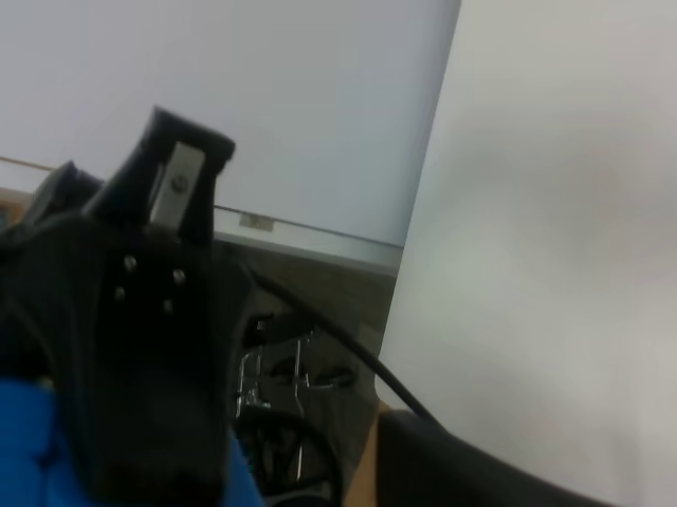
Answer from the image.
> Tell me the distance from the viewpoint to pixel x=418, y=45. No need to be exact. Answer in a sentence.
From where the picture was taken, pixel x=418, y=45 is about 583 millimetres away.
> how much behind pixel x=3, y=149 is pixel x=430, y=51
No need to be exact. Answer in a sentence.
Pixel x=430, y=51 is more remote from the camera than pixel x=3, y=149 by 138 millimetres.
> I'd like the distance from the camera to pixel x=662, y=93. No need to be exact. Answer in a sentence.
As far as I can tell, pixel x=662, y=93 is 373 millimetres from the camera.
